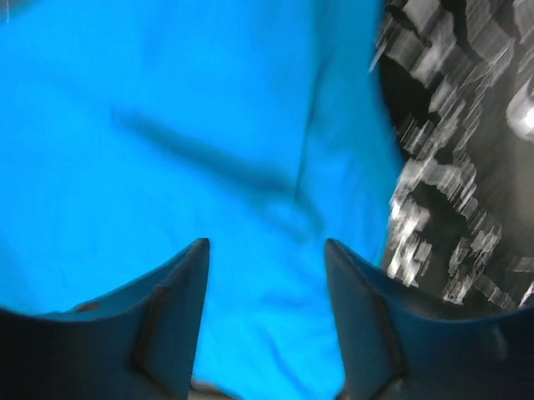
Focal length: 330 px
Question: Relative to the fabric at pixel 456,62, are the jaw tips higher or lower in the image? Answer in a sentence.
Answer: In the image, the jaw tips appear lower than the fabric at pixel 456,62.

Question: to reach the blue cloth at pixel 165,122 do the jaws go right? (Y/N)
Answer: N.

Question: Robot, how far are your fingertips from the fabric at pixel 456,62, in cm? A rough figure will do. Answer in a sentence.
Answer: The gap from the gripper tips to the fabric at pixel 456,62 is around 15 centimeters.

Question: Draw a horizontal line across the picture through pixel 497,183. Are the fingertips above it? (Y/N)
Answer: N.

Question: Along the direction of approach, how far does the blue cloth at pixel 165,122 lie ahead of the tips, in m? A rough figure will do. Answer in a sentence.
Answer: The forward distance from the fingertips along the gripper's axis to the blue cloth at pixel 165,122 is 0.12 meters.

